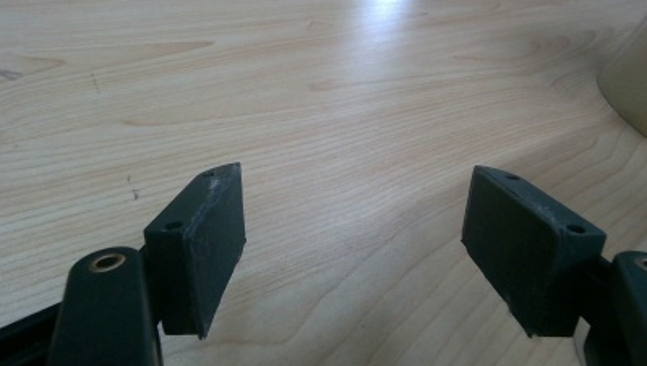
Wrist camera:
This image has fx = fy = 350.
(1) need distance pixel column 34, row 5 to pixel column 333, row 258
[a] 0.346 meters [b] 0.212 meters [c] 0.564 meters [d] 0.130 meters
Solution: b
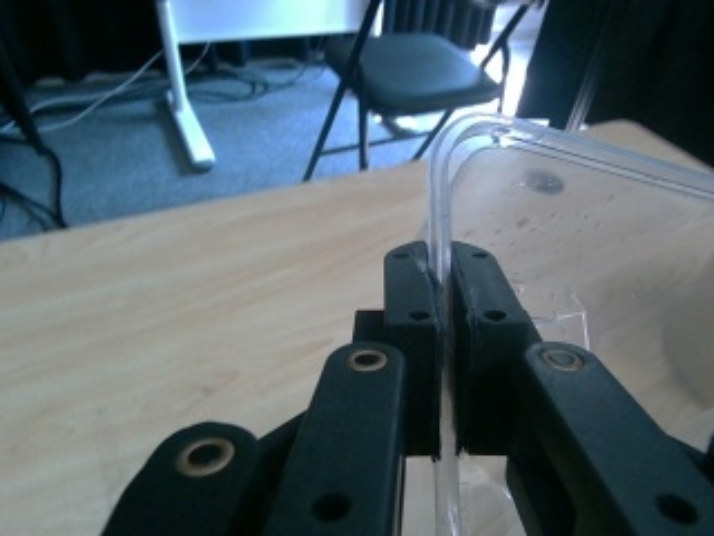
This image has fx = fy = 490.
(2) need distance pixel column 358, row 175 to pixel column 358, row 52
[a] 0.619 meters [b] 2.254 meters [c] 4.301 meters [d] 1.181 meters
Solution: a
